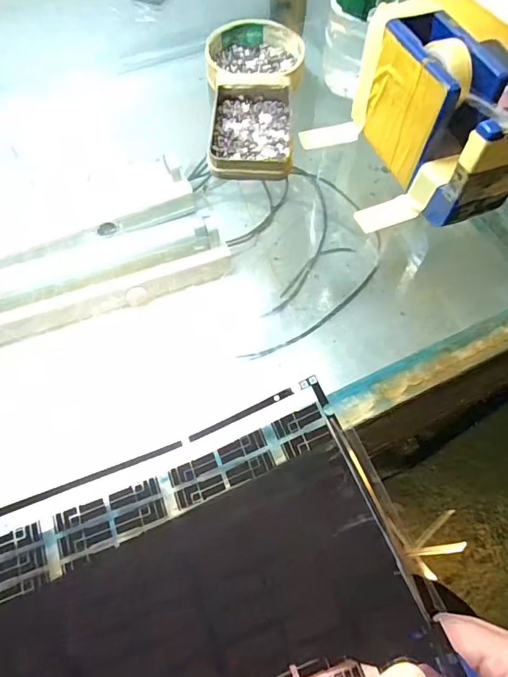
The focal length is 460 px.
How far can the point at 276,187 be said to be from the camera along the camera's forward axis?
0.553 meters

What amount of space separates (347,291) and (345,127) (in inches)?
6.99

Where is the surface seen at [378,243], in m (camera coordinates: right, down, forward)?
(0.141, -0.108, 0.519)

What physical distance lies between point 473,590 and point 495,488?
21.6 cm

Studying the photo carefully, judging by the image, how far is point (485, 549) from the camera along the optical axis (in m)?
0.942

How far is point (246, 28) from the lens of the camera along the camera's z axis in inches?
15.96

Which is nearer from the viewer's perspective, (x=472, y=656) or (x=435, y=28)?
(x=472, y=656)

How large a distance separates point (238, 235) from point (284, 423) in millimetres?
337

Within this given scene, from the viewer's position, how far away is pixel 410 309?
1.566 ft

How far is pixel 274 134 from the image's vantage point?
1.160 feet

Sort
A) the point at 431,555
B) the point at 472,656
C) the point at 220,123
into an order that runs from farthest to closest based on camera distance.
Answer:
the point at 431,555 > the point at 220,123 > the point at 472,656

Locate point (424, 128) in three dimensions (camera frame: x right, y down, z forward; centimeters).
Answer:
(10.8, -13.3, 29.0)

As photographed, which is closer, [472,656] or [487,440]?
[472,656]

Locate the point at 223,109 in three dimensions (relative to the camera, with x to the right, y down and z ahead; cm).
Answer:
(-2.5, -18.5, 36.9)

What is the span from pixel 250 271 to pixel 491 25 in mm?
328

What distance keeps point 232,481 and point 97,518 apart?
69 mm

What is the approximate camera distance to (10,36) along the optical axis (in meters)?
0.612

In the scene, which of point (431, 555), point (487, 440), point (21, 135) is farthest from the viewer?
point (487, 440)

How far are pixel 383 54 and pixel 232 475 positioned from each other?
284 millimetres

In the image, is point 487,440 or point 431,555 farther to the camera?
point 487,440

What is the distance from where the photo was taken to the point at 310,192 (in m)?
0.556

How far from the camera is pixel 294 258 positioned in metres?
0.515

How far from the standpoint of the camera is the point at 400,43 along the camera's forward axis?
0.286 m
